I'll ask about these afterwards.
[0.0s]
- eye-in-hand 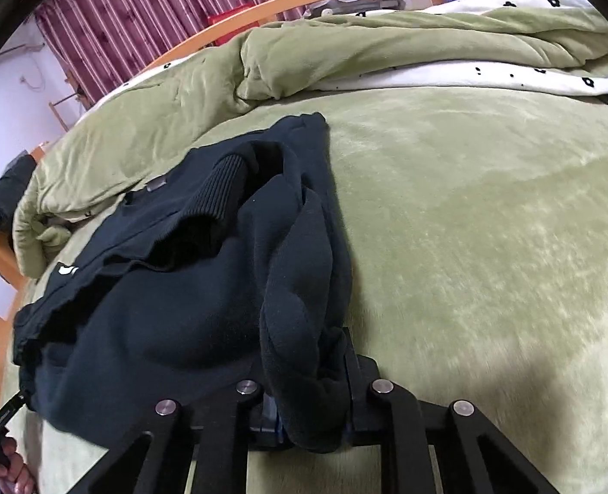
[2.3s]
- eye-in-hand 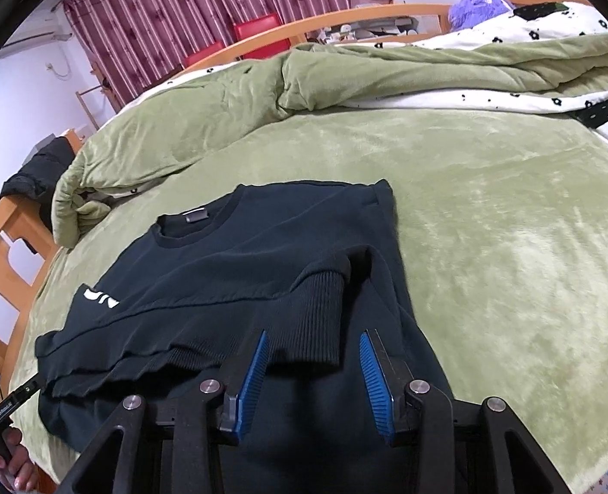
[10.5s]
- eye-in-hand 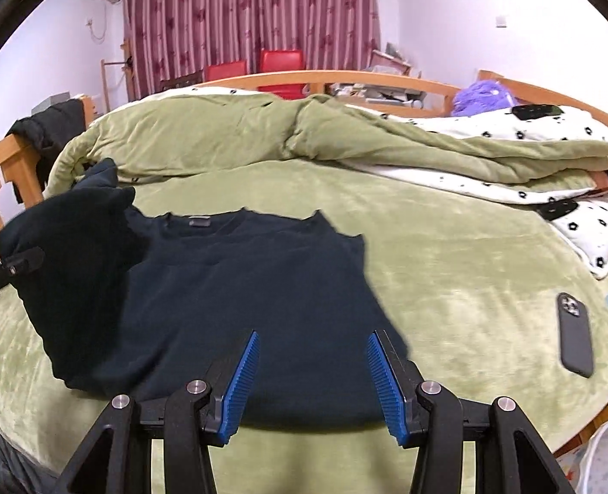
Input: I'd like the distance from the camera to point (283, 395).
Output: around 19.6 cm
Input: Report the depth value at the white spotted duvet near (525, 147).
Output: around 47.0 cm
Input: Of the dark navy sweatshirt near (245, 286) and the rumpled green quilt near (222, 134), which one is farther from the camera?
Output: the rumpled green quilt
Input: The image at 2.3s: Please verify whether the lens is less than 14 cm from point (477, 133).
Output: no
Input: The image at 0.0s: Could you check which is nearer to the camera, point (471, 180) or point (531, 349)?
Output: point (531, 349)
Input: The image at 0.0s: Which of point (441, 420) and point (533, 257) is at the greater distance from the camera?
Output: point (533, 257)
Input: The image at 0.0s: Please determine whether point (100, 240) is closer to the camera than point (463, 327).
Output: no
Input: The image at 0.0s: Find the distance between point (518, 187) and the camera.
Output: around 14.1 cm
